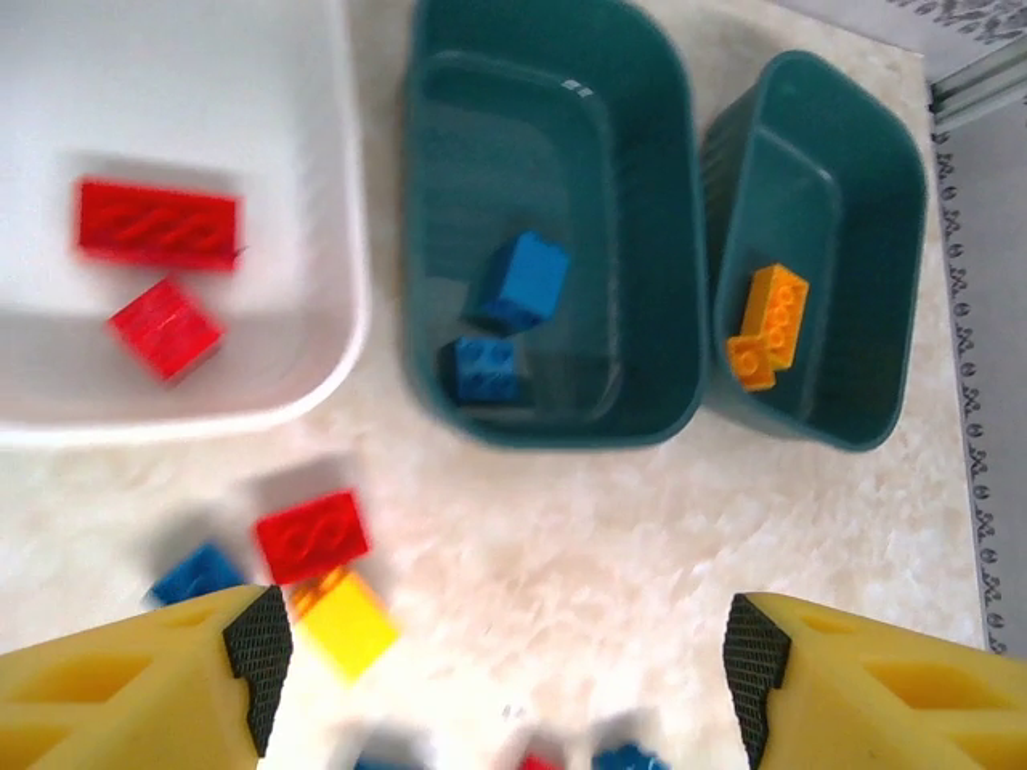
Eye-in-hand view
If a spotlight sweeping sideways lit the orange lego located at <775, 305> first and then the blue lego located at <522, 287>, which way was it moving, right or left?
left

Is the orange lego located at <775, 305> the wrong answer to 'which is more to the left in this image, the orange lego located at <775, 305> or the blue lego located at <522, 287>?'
yes

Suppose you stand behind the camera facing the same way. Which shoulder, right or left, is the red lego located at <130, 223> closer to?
left

